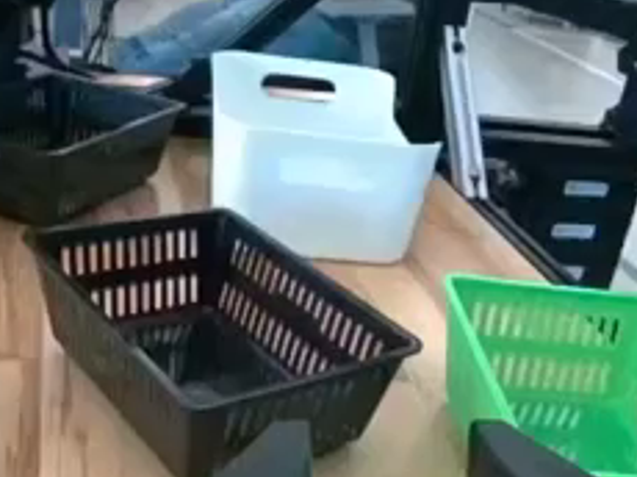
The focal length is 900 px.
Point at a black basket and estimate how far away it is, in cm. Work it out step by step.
Position in the image: (222, 342)
Endpoints: (44, 231), (346, 443)
Span in the image = √((346 - 44)² + (443 - 231)²) = 369 px
Real span ≈ 17.4 cm
Depth = focal length · real span / span in the image = 900 · 17.4 / 369 = 42.4 cm
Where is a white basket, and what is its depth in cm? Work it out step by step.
Position in the image: (322, 176)
Endpoints: (214, 146), (431, 174)
Span in the image = √((431 - 214)² + (174 - 146)²) = 219 px
Real span ≈ 13.5 cm
Depth = focal length · real span / span in the image = 900 · 13.5 / 219 = 55.5 cm
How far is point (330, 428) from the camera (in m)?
0.38
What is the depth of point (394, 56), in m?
0.80
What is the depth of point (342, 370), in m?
0.36
